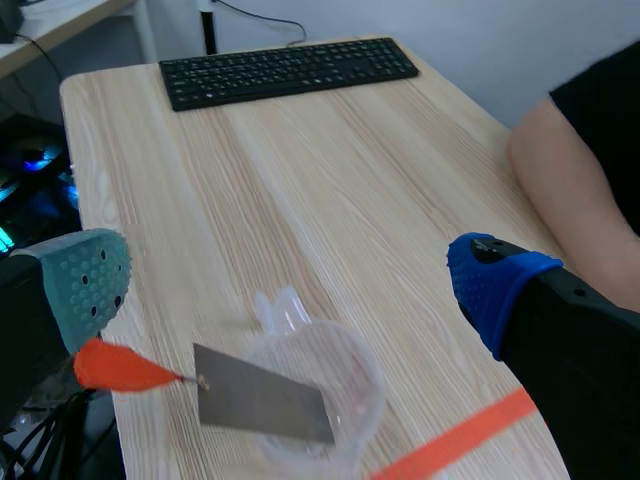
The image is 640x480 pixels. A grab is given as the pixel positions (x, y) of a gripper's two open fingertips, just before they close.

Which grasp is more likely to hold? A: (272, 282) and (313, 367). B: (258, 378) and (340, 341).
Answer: A

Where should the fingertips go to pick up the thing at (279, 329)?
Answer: [[256, 334], [312, 314]]

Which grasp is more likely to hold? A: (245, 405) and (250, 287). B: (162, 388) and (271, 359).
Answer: B

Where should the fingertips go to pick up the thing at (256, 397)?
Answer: [[160, 417], [276, 339]]

